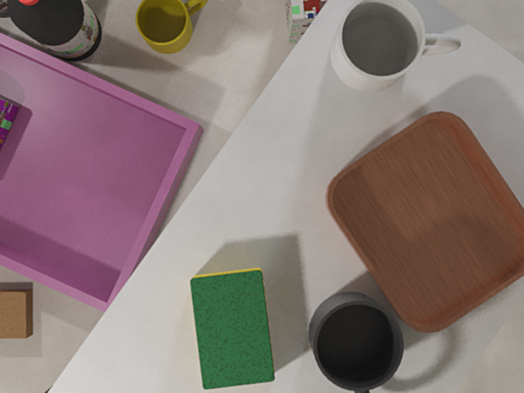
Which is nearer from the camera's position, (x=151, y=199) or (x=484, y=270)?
(x=484, y=270)

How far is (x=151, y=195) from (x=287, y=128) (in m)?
0.658

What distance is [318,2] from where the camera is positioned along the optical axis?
1.347m

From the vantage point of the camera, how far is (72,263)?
1.547 m

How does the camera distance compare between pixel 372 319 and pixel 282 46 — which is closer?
pixel 372 319

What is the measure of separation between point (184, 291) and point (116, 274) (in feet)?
2.116

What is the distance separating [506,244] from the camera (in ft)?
3.010

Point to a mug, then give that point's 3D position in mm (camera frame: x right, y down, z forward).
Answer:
(166, 23), at (-147, -266, 1548)

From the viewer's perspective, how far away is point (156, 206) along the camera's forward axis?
1430mm

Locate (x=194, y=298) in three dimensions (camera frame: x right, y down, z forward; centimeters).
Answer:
(-5.9, 8.9, 88.2)

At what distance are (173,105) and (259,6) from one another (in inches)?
7.99

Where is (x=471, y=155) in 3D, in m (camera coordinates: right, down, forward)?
(0.191, -0.037, 0.918)

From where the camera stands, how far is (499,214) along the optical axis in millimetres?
918

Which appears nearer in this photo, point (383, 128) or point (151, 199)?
point (383, 128)

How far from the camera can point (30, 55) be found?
4.696 ft

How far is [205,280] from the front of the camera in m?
0.882

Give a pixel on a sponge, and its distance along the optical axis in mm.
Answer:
(232, 328), 882 mm

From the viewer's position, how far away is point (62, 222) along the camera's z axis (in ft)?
5.075

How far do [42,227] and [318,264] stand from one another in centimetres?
73.7
